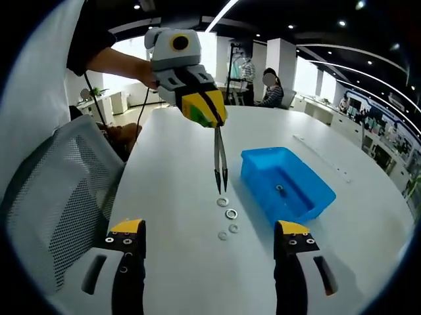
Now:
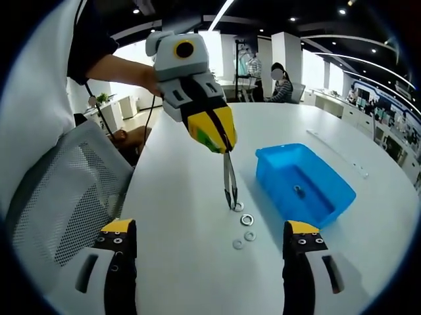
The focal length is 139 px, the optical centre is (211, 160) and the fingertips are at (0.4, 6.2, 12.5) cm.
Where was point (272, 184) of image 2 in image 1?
[255, 183]
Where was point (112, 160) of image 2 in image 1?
[104, 154]
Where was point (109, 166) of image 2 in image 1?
[101, 160]
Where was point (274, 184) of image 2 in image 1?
[258, 184]
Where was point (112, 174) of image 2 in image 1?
[104, 168]
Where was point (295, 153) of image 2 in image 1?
[279, 155]
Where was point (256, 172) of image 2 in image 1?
[241, 172]
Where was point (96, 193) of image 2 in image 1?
[87, 186]
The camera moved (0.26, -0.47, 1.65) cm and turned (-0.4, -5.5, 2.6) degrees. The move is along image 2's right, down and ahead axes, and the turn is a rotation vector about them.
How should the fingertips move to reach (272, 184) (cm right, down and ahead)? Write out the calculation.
Match in image 1: (255, 183)
Lens distortion: small
Corrected for the turn = (255, 183) rotated by (0.4, 5.5, -2.6) degrees = (271, 180)
Parallax in y = 180 - 184 = -4 px, too small to triangulate
Depth by eye ≈ 19.9 cm
Right of the camera ≈ 9.4 cm
Down from the camera ≈ 3.8 cm
From the fingertips = (right, down, depth) - fingertips = (9.4, 3.8, 19.9) - (0.4, 6.2, 12.5) = (9.0, -2.4, 7.4) cm
Between the fingers? no
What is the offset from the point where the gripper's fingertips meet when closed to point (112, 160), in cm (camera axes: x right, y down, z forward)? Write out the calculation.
Match in image 1: (104, 154)
Lens distortion: too large to triangulate
Depth by eye ≈ 24.3 cm
Right of the camera ≈ -21.2 cm
Down from the camera ≈ 0.1 cm
From the fingertips = (right, down, depth) - fingertips = (-21.2, 0.1, 24.3) - (0.4, 6.2, 12.5) = (-21.6, -6.1, 11.8) cm
Between the fingers? no
